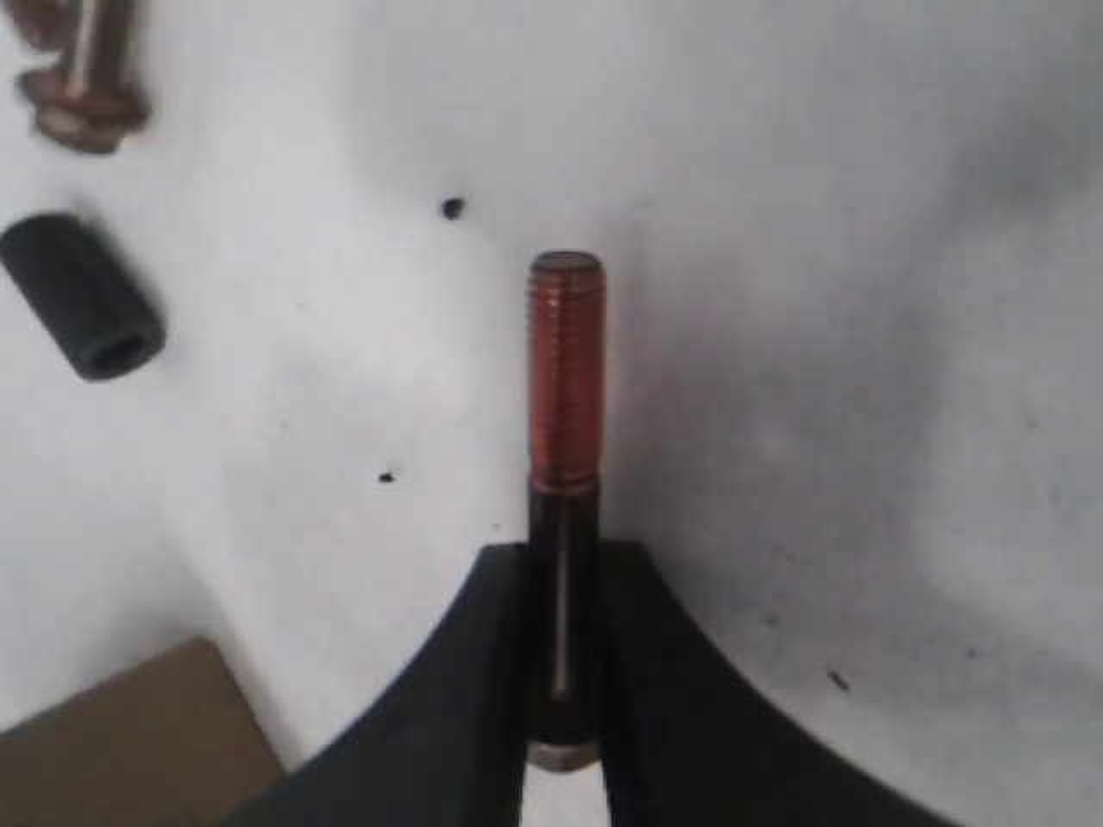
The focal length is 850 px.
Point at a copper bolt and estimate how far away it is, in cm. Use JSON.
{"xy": [569, 279], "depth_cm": 9.7}
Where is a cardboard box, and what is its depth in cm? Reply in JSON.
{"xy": [159, 748], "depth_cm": 18.7}
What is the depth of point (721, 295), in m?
0.107
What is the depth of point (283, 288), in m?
0.155
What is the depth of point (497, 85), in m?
0.115
